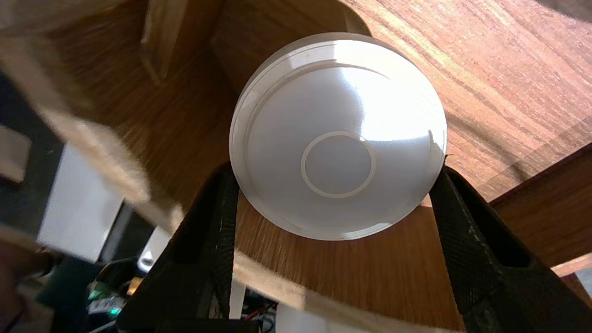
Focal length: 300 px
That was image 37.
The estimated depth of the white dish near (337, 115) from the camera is 0.09 m.
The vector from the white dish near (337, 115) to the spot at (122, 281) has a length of 0.36 m.
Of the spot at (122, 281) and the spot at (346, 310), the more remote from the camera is the spot at (122, 281).
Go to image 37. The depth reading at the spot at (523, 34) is 0.16 m.
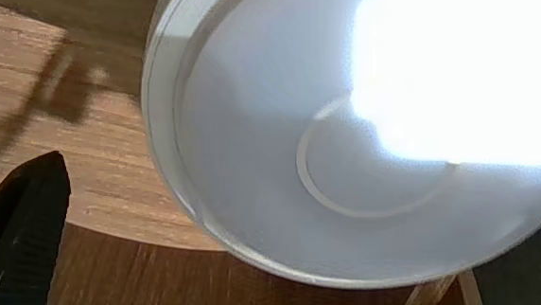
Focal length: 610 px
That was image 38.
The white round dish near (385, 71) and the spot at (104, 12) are 0.09 m apart.
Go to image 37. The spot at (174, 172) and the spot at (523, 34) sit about 0.20 m from each other.
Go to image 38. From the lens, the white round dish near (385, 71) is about 0.09 m away.
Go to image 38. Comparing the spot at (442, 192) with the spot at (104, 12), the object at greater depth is the spot at (104, 12).
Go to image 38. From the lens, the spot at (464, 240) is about 0.11 m away.
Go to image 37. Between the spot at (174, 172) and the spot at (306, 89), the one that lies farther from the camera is the spot at (174, 172).
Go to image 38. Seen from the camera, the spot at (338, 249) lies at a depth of 0.11 m.
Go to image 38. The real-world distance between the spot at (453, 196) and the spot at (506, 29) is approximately 0.03 m.
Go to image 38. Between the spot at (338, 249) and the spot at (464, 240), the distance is 0.02 m.
